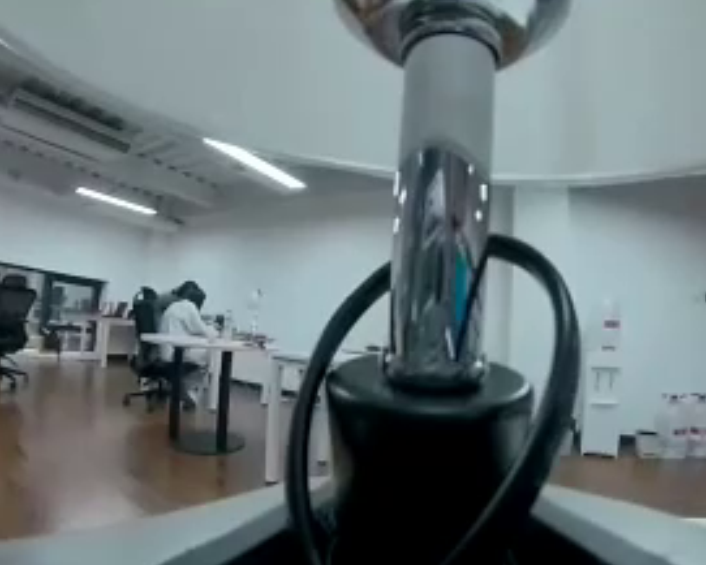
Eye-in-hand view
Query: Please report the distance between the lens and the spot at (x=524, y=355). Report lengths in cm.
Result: 322
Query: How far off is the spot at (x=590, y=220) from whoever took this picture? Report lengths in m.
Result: 3.17
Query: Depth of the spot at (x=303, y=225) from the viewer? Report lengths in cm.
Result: 503
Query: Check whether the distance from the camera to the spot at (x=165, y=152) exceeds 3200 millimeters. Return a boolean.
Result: True
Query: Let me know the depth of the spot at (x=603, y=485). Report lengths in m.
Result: 2.02
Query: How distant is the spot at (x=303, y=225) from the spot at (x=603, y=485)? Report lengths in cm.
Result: 425
